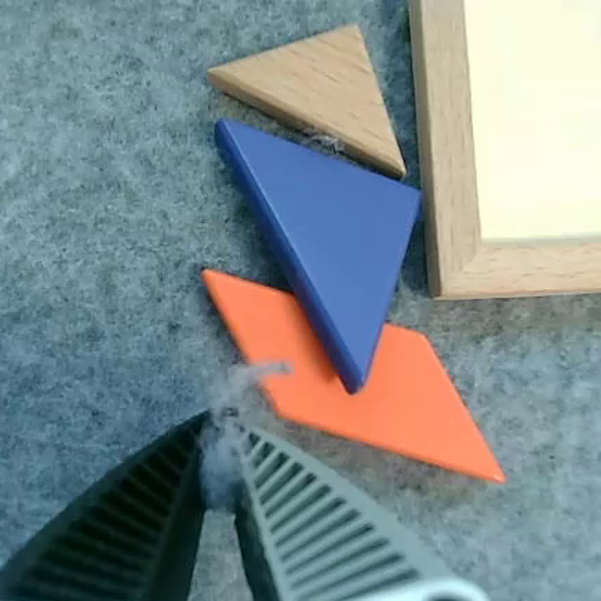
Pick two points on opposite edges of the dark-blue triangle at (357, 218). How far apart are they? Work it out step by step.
Physical span ≈ 3.3 cm
Endpoints: (279, 260), (415, 189)
Span in the image = √((415 - 279)² + (260 - 189)²) = 153 px
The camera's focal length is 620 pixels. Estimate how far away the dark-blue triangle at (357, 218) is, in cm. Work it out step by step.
Distance = focal length × physical span / span in the image = 620 × 3.3 / 153 = 13.4 cm
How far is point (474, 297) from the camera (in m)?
0.13
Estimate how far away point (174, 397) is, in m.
0.14
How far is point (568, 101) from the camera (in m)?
0.14
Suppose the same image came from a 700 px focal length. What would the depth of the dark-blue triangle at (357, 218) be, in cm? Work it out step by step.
Distance = focal length × physical span / span in the image = 700 × 3.3 / 153 = 15.1 cm
